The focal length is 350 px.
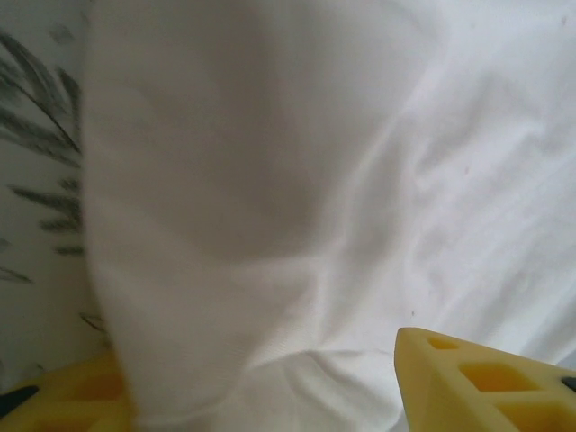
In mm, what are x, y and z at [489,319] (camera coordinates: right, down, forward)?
(116, 61, 204)

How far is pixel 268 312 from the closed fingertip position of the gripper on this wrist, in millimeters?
16

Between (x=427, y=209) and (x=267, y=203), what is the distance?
7.3 centimetres

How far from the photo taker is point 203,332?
0.301 ft

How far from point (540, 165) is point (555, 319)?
0.538 ft

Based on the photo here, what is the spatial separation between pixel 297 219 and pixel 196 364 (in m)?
0.047

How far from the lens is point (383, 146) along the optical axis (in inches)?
4.50

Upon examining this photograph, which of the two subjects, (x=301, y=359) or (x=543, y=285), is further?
(x=543, y=285)

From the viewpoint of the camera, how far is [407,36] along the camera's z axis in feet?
0.347

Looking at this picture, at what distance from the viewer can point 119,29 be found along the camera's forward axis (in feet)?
0.219

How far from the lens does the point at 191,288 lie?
0.089 metres

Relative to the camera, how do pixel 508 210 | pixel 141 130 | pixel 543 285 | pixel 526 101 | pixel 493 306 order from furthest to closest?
1. pixel 543 285
2. pixel 493 306
3. pixel 508 210
4. pixel 526 101
5. pixel 141 130

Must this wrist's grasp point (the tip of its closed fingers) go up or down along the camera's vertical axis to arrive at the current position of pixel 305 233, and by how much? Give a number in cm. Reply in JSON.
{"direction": "up", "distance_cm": 2.9}

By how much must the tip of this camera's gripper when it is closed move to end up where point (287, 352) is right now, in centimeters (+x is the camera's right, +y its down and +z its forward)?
(-0.3, 1.1, 2.3)

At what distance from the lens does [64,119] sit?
6.6 cm

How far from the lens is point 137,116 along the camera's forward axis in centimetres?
7.3

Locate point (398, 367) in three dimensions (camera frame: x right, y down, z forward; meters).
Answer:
(0.029, 0.040, 0.093)

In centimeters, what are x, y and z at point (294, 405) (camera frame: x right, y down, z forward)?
(0.1, 6.9, 12.7)

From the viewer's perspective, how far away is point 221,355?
97 mm

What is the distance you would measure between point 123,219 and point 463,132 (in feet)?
0.405

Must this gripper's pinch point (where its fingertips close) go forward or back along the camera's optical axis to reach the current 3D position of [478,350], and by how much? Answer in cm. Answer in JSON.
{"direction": "back", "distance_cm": 1.8}

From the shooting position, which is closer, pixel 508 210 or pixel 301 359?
pixel 301 359

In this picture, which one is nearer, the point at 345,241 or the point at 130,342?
the point at 130,342

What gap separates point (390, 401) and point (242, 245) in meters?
0.125

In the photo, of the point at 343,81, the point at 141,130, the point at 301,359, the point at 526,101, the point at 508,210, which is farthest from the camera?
the point at 508,210

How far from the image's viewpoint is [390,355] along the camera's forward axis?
15.5cm
